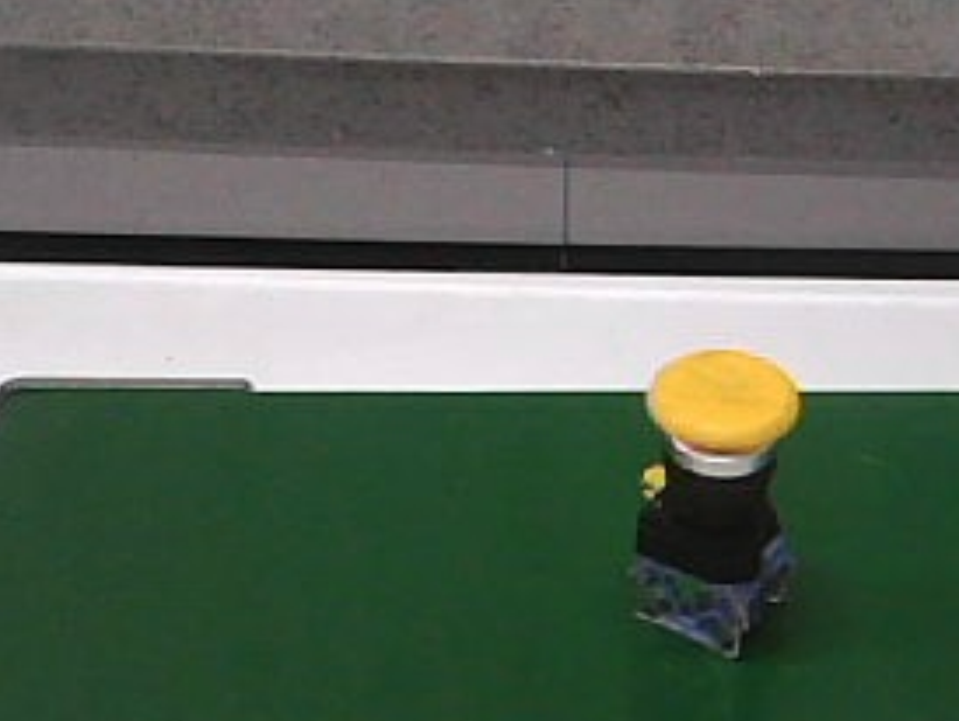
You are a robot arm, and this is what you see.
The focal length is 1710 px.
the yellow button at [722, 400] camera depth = 42.4 cm
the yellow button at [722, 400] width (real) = 3.7 cm
